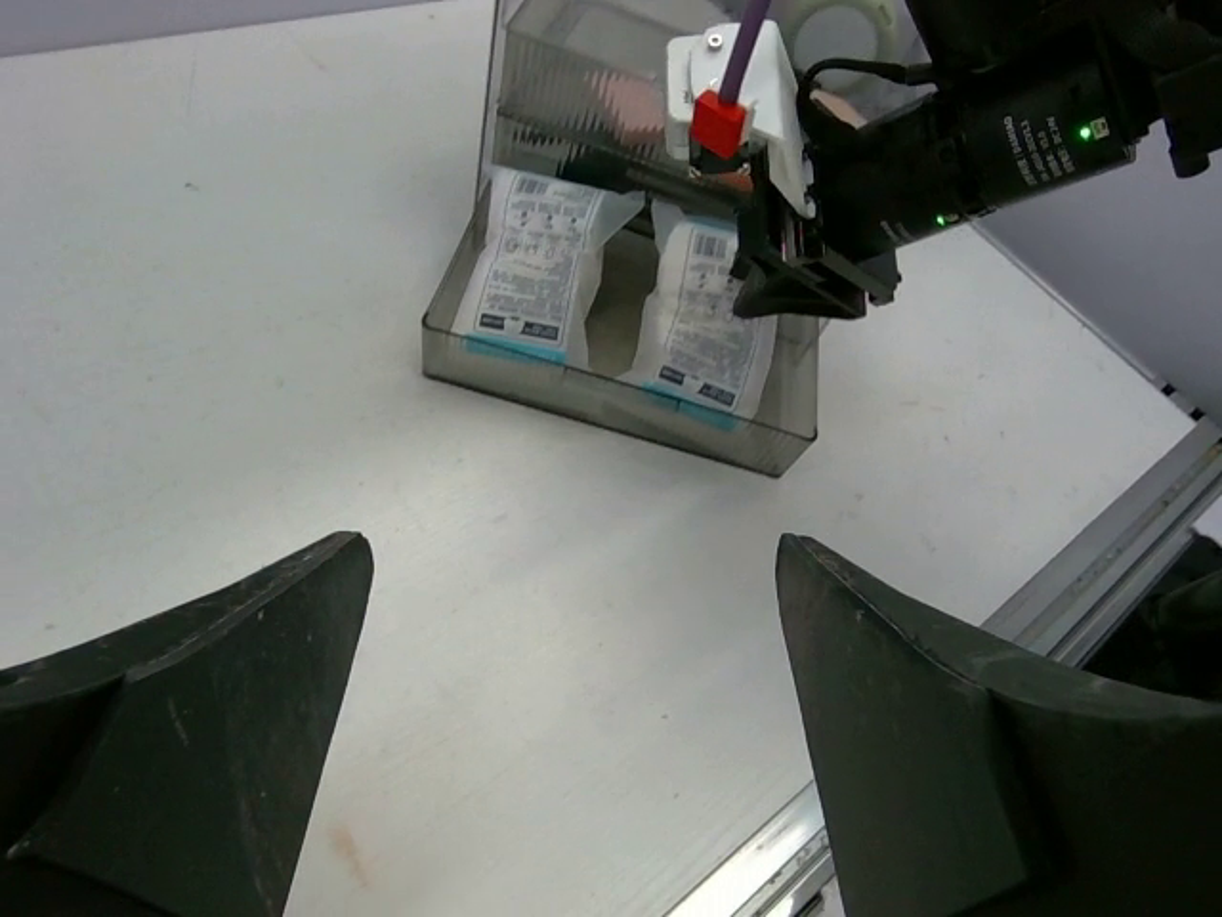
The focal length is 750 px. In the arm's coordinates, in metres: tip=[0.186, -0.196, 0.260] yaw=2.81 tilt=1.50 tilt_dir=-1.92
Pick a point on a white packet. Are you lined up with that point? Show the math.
White packet: pixel (531, 287)
Spot straight below the gripper: (458, 797)
Offset right in the picture ≈ 0.006 m
Offset up in the picture ≈ 0.266 m
Picture right, in the arm's axes = (cos(yaw), sin(yaw)) = (cos(2.81), sin(2.81)) = (-0.946, 0.326)
Picture up, in the arm's axes = (-sin(yaw), cos(yaw)) = (-0.326, -0.946)
Move = offset right × picture right + offset up × picture up = 0.006 × (-0.946, 0.326) + 0.266 × (-0.326, -0.946) = (-0.092, -0.250) m
New position = tip + move = (0.186, -0.196) + (-0.092, -0.250) = (0.094, -0.446) m
Length of the move = √((-0.092)² + (-0.250)²) = 0.266 m
Lined up (within 0.02 m)? 0.266 ≥ 0.02, so no
